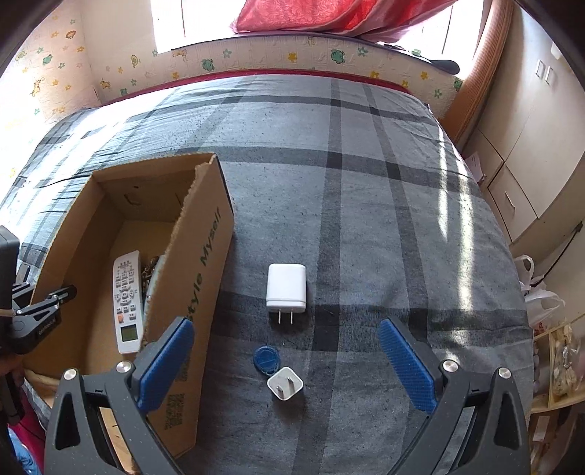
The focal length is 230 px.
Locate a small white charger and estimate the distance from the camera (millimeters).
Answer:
(286, 383), 174 millimeters

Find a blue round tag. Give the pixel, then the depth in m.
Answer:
[266,359], 0.204 m

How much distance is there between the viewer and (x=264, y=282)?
0.857 ft

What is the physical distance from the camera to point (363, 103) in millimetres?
580

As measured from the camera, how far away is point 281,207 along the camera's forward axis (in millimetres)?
328

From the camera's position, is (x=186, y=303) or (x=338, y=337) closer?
(x=186, y=303)

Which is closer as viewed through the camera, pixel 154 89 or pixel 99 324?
pixel 99 324

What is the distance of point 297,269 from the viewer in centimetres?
24.9

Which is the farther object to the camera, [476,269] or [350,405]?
[476,269]

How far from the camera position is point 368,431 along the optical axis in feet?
0.507

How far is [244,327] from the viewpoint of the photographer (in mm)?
226

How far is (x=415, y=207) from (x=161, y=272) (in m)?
0.366

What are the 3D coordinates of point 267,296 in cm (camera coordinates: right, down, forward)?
(-2.7, 6.2, 23.4)

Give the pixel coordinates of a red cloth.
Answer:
[336,13]

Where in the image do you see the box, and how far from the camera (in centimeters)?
[204, 277], 20.6 centimeters

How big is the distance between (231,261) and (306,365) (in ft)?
0.503

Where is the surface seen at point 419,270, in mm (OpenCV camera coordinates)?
(169, 42, 265)

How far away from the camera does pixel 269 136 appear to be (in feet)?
1.476

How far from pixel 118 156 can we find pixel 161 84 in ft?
3.133

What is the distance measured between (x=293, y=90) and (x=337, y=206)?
504 mm

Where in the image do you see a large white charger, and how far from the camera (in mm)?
(287, 288), 236 mm

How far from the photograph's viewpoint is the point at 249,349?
212 mm
